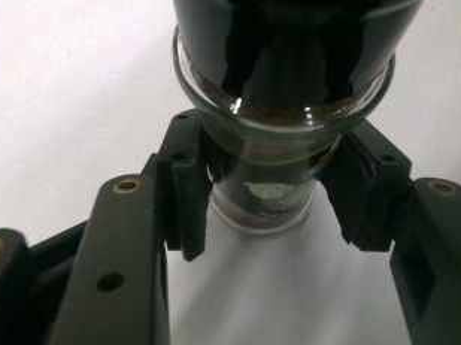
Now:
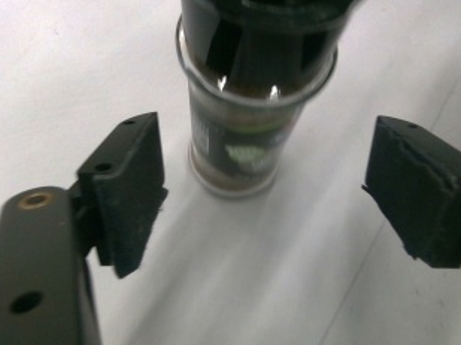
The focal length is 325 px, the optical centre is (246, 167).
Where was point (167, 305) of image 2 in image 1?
out of view
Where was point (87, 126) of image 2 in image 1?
[96, 151]
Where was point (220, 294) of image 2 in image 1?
out of view
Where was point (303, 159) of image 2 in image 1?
hidden
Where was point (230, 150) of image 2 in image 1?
[251, 187]
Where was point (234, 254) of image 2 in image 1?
[262, 303]
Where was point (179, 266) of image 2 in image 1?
[196, 318]
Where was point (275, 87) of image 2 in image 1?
[307, 108]
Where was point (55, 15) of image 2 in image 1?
[68, 32]
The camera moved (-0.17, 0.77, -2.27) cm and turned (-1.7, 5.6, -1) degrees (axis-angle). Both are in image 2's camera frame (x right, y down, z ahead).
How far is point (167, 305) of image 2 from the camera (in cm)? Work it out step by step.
Same point in image 1: out of view, so can't triangulate
Depth: about 12.8 cm
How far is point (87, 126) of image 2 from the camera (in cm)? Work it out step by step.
Same point in image 1: (96, 151)
Lens distortion: small
Corrected for the turn = (96, 151) rotated by (1.7, -5.6, 1) degrees = (56, 137)
Shift in x = 56 - 87 = -31 px
Pixels from centre = 56 - 246 = -190 px
Depth = (focal length * move right - pixels from centre * move ahead) / shift = (325 * (-0.17) - (-190) * (-2.27)) / (-31) = (-55.25 - 431.3) / (-31) = -486.55 / (-31) = 15.7 cm
